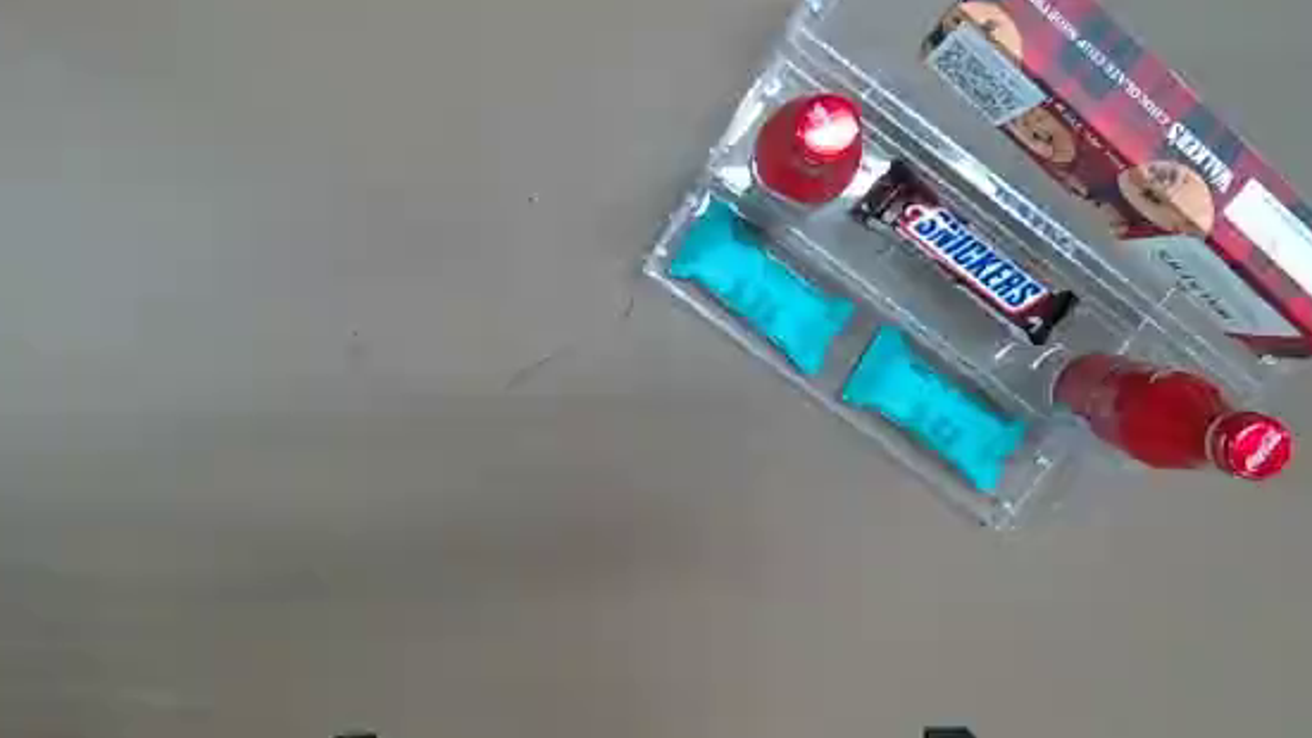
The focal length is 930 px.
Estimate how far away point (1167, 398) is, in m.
0.450
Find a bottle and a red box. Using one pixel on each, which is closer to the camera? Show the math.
Bottle: at (1167, 417), depth: about 44.5 cm
Red box: at (1029, 44), depth: about 39.5 cm
Depths: 39.5 < 44.5
Closer: red box
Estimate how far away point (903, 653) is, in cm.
68.0
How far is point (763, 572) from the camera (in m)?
0.671
